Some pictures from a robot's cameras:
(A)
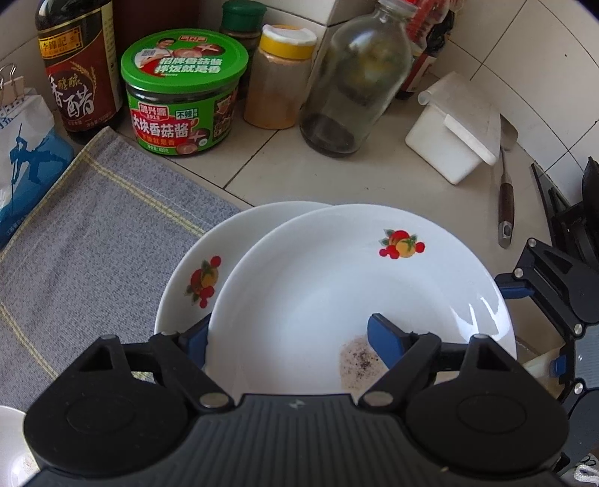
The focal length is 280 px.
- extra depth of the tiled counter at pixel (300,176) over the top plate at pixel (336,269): 0.081 m.
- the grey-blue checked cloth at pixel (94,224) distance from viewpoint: 0.162 m.
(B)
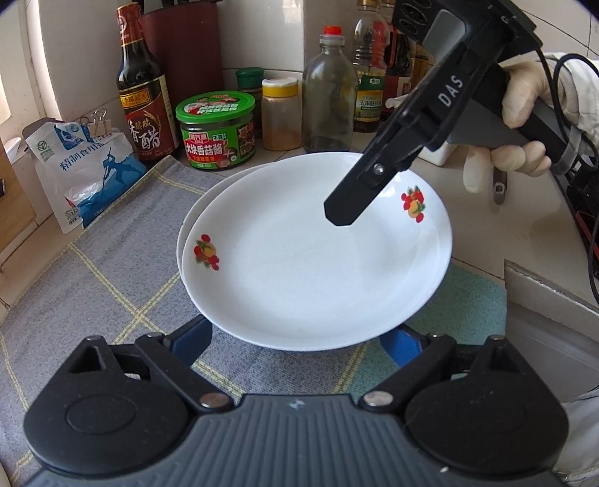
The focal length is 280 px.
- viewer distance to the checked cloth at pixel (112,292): 0.202 m.
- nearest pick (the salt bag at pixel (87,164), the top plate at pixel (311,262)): The top plate.
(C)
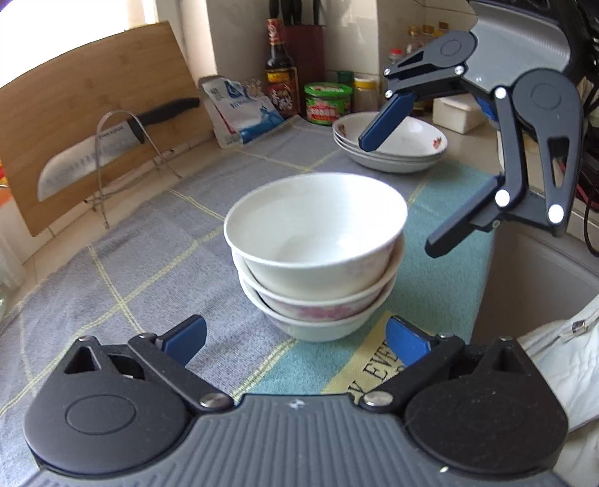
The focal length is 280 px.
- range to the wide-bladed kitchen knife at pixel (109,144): 0.308 m.
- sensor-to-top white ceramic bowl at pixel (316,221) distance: 0.208 m.
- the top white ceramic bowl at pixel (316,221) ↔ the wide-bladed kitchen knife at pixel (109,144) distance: 0.322 m.
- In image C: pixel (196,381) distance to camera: 0.068 m.
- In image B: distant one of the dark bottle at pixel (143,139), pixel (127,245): The dark bottle at pixel (143,139).
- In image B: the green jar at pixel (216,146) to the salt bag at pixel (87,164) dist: 0.162 m.
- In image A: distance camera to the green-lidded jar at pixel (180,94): 0.153 m.
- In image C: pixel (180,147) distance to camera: 0.488 m.
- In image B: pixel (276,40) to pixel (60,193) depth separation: 0.056 m.
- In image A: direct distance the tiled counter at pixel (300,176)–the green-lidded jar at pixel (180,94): 0.118 m.
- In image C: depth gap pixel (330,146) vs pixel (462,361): 0.357 m.
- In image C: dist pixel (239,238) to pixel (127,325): 0.143 m.
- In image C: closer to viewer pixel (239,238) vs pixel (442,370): Pixel (442,370).
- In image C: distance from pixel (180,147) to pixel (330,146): 0.289 m.
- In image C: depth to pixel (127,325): 0.211 m.
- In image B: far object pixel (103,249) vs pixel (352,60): Pixel (352,60).
